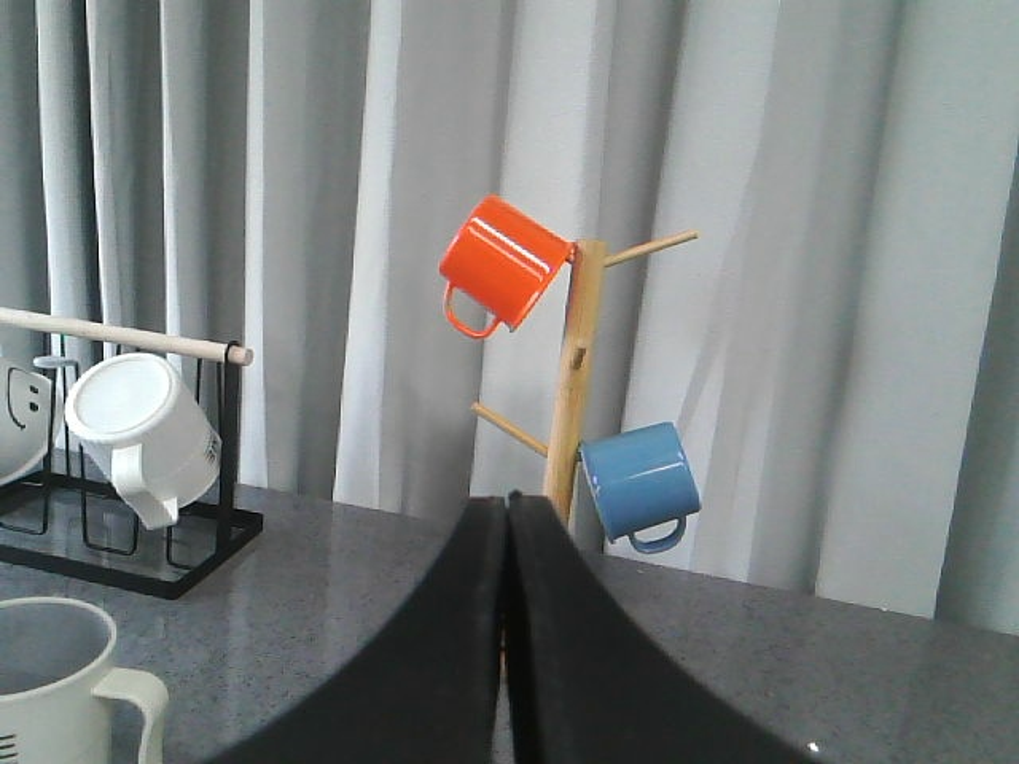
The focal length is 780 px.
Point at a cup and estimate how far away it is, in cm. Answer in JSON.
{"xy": [503, 258], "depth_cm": 50.9}
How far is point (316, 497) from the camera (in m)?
0.801
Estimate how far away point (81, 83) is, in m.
0.785
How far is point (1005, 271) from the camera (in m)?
0.607
